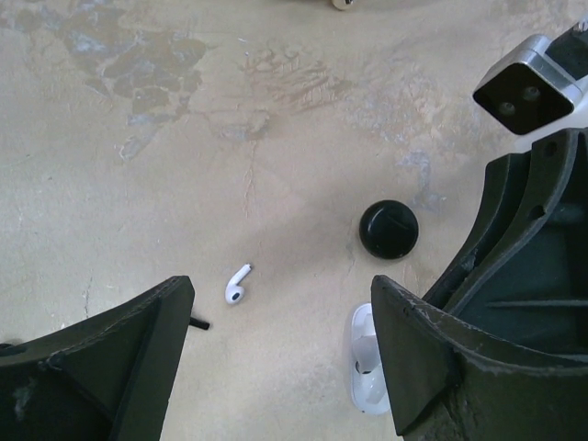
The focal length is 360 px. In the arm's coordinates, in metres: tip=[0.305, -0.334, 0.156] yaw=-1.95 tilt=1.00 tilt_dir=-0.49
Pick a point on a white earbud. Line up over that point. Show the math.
White earbud: at (233, 293)
Where the gripper would land: (256, 282)
Gap right in the picture ≈ -0.017 m
Gap up in the picture ≈ -0.008 m
Picture right, in the arm's axes = (cos(yaw), sin(yaw)) = (cos(-1.95), sin(-1.95)) = (-0.370, -0.929)
Picture up, in the arm's axes = (-sin(yaw), cos(yaw)) = (0.929, -0.370)
Move = gap right × picture right + gap up × picture up = -0.017 × (-0.370, -0.929) + (-0.008) × (0.929, -0.370) = (-0.001, 0.019) m
Goal = tip + move = (0.305, -0.334) + (-0.001, 0.019) = (0.304, -0.315) m
Distance to move = √((-0.001)² + 0.019²) = 0.019 m
Lined up to begin with (within 0.02 m)? 0.019 < 0.02, so yes
